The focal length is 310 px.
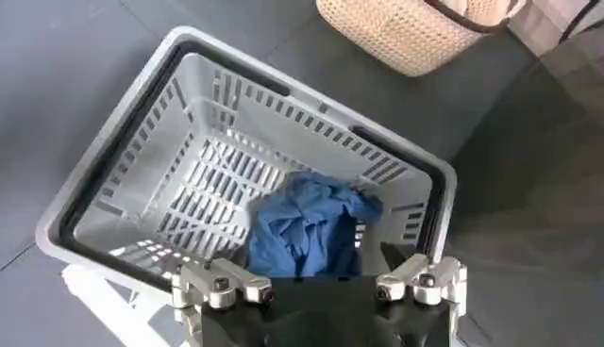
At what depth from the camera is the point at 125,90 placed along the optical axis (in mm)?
576

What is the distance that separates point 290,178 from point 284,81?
21.3 cm

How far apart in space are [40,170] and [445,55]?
77.0 cm

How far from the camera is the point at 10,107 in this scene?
1.705ft

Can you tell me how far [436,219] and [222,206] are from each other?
1.150 feet

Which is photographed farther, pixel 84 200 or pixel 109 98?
pixel 109 98

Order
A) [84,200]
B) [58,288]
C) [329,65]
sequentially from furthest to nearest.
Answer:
[329,65] → [58,288] → [84,200]

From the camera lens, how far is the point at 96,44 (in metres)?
0.583

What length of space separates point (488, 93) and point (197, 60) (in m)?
0.747

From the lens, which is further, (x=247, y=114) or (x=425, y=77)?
(x=425, y=77)

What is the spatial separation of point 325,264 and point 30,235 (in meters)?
0.464

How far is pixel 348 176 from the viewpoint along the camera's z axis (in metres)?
0.529

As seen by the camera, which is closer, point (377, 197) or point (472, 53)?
point (377, 197)

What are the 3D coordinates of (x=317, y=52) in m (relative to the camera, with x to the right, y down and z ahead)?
(0.033, -0.285, 0.707)

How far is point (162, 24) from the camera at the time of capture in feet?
2.058

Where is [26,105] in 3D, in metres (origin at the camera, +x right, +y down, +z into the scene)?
(-0.470, -0.123, 0.527)

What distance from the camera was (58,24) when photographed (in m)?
0.574

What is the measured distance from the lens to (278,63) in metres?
0.675

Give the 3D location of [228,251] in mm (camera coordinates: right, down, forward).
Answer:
(-128, 127, 537)

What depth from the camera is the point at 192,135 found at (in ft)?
1.780

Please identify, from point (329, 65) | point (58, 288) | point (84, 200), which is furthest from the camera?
point (329, 65)

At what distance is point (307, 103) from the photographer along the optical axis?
41.9cm

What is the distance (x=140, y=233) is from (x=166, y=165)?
0.371ft
